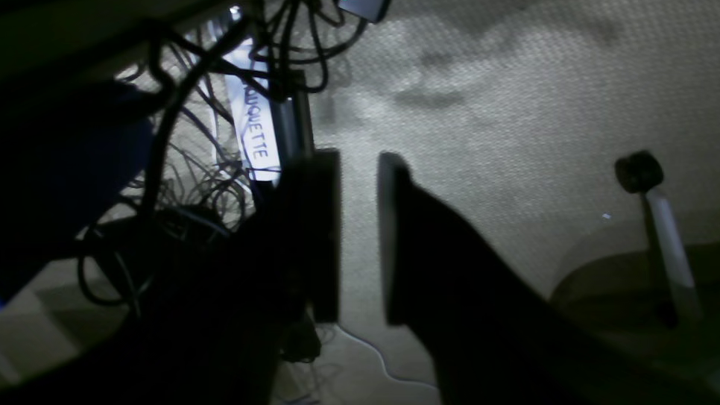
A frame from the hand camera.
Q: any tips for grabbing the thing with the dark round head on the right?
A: Grip it by its pale handle and lift slowly, keeping the fingers clear of the round head.
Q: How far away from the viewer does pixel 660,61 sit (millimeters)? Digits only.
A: 585
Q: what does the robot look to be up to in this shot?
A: Unclear, maybe reaching near tangled cables
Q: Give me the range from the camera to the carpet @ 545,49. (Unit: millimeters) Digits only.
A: 570
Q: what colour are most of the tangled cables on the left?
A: Most of them are black.
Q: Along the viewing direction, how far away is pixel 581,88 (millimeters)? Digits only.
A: 601
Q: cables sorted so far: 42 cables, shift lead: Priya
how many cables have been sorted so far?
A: 42 cables have been sorted so far.
